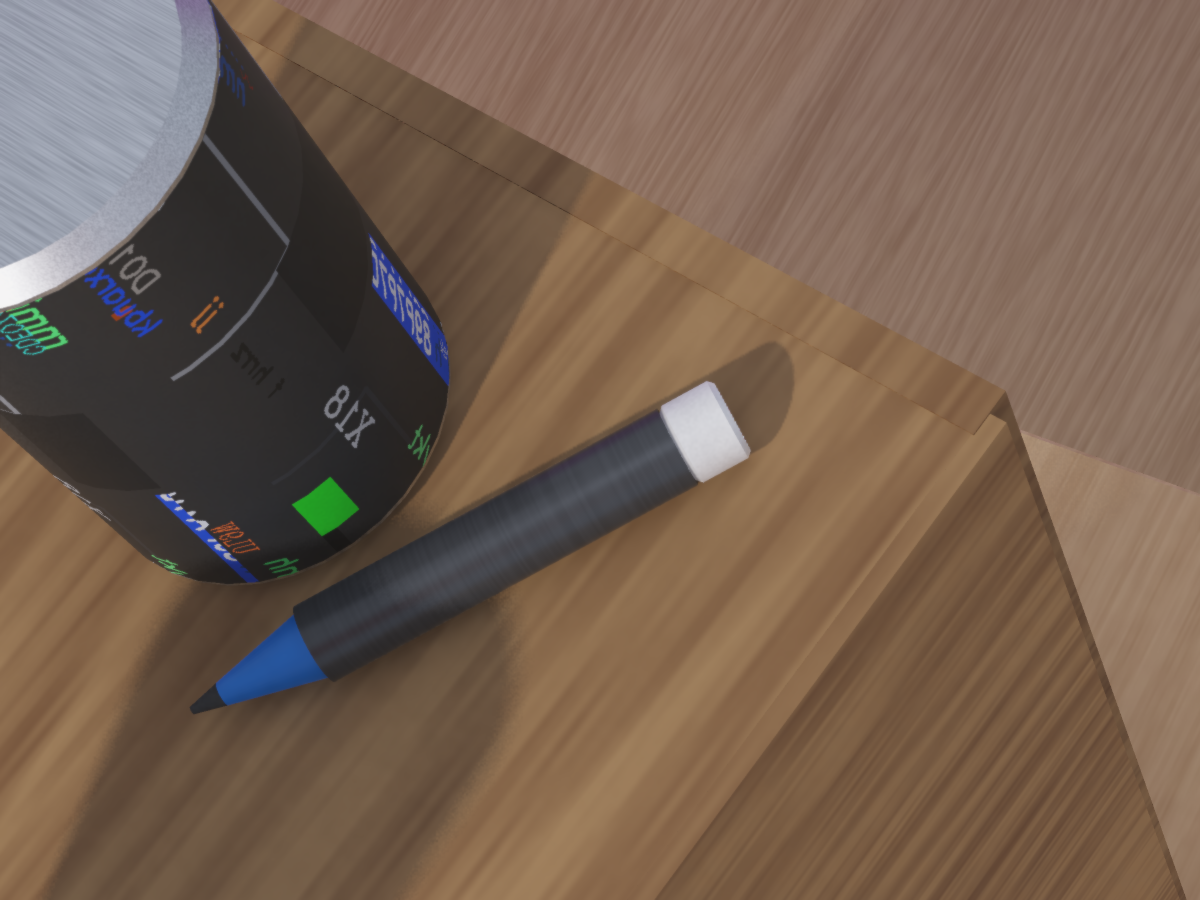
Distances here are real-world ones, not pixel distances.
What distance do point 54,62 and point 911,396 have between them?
6.24 inches

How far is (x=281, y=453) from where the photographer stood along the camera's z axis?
0.43 meters

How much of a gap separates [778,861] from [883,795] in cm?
3.4

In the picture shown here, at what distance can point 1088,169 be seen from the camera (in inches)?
76.50

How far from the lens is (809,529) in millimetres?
436

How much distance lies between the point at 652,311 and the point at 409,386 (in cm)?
4.9

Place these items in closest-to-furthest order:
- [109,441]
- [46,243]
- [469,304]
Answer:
[46,243], [109,441], [469,304]

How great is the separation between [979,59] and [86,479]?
1.67 m

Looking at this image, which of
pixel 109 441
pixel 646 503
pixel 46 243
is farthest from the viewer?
pixel 646 503

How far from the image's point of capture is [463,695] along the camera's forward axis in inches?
17.40

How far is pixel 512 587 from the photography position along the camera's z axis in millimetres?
449

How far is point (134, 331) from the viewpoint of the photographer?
38.8cm

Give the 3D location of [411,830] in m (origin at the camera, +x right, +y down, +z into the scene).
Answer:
(-0.033, 0.066, 0.433)

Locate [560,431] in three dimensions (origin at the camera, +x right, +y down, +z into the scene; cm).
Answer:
(-0.7, -0.3, 46.1)

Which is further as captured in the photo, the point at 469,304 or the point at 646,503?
the point at 469,304

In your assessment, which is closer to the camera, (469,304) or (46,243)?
(46,243)

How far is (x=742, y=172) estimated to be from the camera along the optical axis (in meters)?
2.04

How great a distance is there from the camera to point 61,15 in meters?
0.39

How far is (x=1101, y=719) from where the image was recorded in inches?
21.65

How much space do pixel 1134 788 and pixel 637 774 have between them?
0.686ft

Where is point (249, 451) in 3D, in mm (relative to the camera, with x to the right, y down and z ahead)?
(-60, 0, 423)

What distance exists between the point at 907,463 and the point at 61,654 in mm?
165
